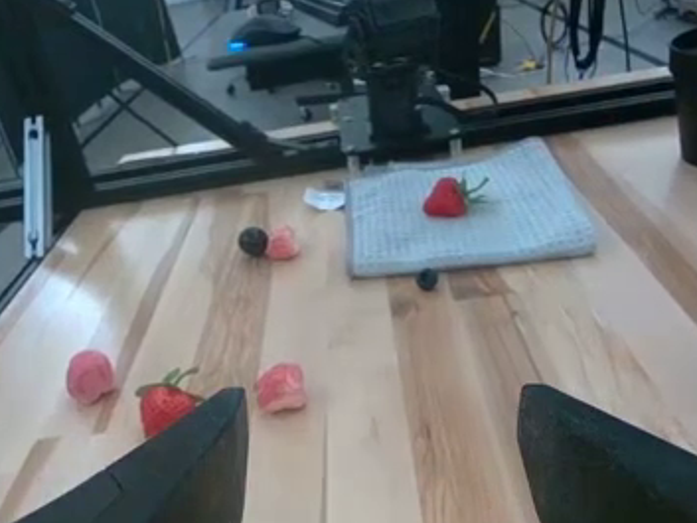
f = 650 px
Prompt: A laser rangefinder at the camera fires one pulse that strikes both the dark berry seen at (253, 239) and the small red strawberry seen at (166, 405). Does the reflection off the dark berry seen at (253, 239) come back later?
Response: yes

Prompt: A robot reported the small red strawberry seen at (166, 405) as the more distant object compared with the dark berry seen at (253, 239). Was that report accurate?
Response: no

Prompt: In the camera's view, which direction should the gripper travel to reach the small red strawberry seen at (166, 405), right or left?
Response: left

